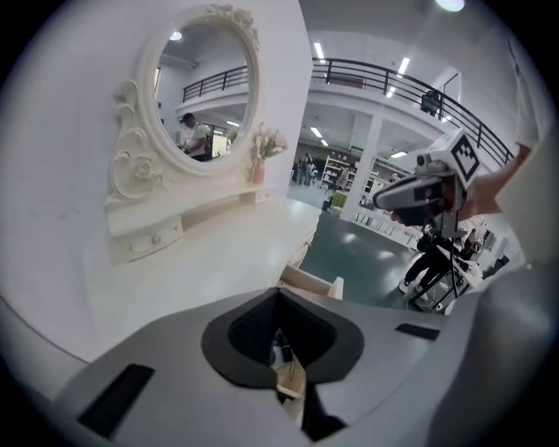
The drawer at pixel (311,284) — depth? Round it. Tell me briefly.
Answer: About 39 centimetres from the camera.
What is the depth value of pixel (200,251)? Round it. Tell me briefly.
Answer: About 31 centimetres.
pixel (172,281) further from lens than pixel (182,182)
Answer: No
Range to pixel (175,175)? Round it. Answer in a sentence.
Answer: It's 34 centimetres away.
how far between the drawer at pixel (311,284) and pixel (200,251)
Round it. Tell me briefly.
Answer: Just about 34 centimetres.
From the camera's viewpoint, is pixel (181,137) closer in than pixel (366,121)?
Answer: Yes
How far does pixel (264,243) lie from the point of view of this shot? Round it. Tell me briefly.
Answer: Roughly 41 centimetres from the viewpoint.
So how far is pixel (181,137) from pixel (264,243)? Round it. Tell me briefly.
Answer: Around 45 centimetres, point to point.
